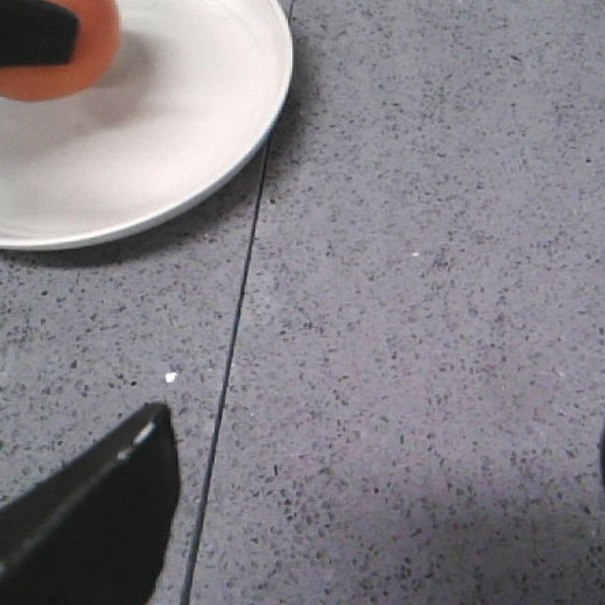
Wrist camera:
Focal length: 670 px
1. Determine the axial distance between the fingertips and the plate @ (93, 167). Give it in cm.
20.9 centimeters along the approach axis.
2. Which direction and how far sideways to align the fingertips with the plate @ (93, 167)? Give it in cm.
For the plate @ (93, 167): 13.6 centimeters left.
